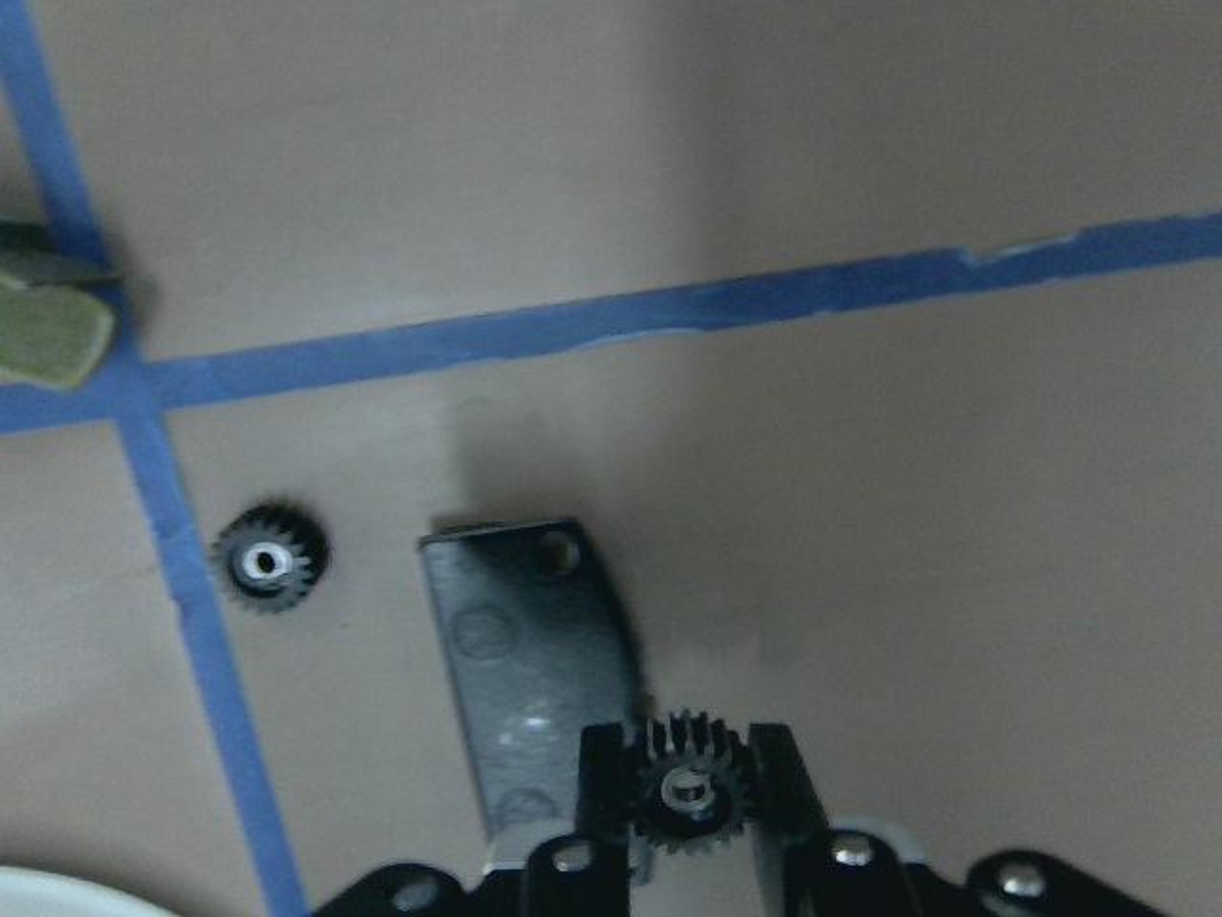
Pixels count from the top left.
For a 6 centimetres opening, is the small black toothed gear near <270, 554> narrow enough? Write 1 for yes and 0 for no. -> 1
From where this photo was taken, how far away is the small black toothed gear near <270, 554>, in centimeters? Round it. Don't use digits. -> Nineteen centimetres.
